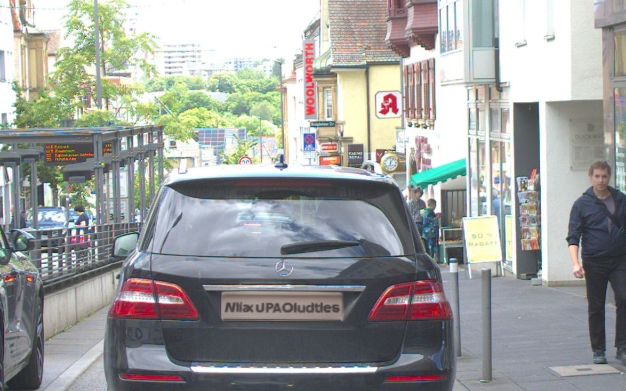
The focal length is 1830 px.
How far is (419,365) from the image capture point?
9.28 meters

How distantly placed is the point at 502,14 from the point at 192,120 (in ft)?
42.5

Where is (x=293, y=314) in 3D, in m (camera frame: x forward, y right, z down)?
(9.32, -0.10, 0.61)

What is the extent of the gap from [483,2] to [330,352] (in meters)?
24.8

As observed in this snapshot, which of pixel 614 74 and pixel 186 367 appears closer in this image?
pixel 186 367

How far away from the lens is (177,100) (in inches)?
1911

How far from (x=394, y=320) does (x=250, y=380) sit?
0.82m

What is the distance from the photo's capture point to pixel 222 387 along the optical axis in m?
9.17

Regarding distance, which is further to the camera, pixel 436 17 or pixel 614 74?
pixel 436 17

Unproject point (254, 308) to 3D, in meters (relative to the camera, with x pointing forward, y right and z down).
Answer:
(9.31, -0.30, 0.57)

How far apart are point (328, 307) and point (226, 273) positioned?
0.56 m

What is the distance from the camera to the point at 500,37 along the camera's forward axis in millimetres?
33640

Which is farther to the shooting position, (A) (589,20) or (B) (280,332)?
(A) (589,20)

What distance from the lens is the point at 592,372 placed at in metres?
15.1

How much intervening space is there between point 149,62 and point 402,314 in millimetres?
38930

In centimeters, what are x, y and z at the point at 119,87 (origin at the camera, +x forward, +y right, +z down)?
(4665, -496, -273)

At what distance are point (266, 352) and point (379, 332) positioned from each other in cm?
58

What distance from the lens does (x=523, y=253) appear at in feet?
111

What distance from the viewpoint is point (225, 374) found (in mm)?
9227

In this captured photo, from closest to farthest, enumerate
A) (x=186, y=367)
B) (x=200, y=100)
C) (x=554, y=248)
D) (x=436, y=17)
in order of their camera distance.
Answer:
(x=186, y=367) < (x=554, y=248) < (x=436, y=17) < (x=200, y=100)

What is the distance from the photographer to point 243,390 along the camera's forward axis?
9133mm

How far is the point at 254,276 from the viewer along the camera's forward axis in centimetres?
927

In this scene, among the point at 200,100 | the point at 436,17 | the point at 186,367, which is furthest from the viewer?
the point at 200,100
